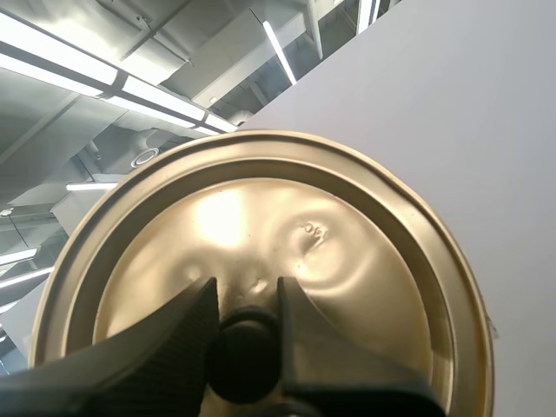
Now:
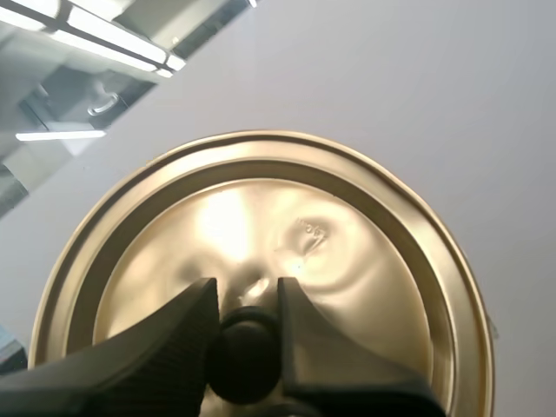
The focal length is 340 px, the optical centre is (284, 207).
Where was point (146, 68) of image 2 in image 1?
[186, 125]
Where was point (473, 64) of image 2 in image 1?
[506, 137]
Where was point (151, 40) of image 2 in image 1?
[192, 100]
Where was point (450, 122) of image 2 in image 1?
[486, 192]
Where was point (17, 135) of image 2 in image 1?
[67, 186]
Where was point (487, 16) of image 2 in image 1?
[517, 94]
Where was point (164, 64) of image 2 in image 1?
[203, 122]
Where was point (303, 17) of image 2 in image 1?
[340, 95]
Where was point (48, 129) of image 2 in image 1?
[94, 180]
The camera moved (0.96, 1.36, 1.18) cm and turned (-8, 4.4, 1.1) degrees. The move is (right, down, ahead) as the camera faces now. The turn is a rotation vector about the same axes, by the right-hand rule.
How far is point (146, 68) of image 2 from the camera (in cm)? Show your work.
Same point in image 1: (186, 125)
Lens distortion: small
With the camera's turn undone = (186, 125) rotated by (8, -4.4, -1.1) degrees = (150, 72)
Parallax in x = 150 − 146 = 4 px, too small to triangulate
Depth by eye ≈ 105.7 cm
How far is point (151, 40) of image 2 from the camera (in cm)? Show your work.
Same point in image 1: (192, 100)
Lens distortion: small
With the camera's turn undone = (192, 100) rotated by (8, -4.4, -1.1) degrees = (154, 44)
Parallax in y = 44 − 40 = 4 px, too small to triangulate
Depth by eye ≈ 113.6 cm
